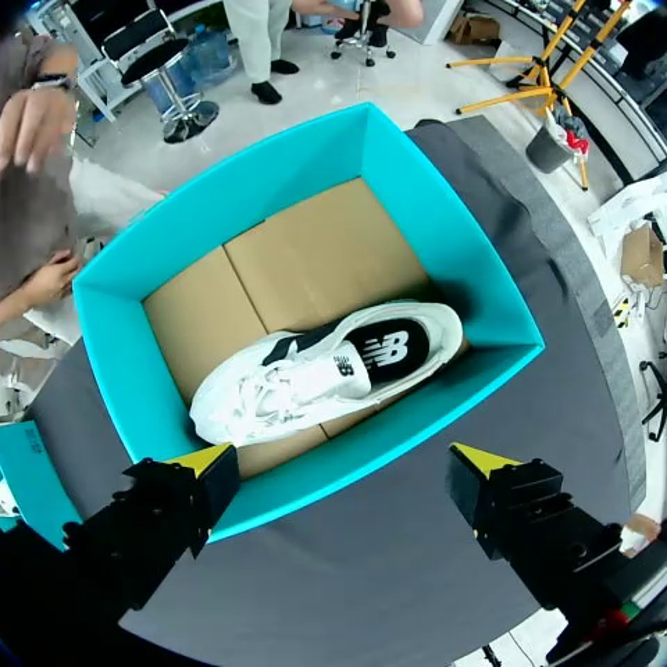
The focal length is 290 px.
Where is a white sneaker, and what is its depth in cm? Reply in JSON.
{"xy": [289, 382], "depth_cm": 25.3}
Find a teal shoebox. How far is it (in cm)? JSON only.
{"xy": [355, 142], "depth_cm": 28.1}
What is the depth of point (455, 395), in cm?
24.2
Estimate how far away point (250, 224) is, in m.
0.34
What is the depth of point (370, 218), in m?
0.35
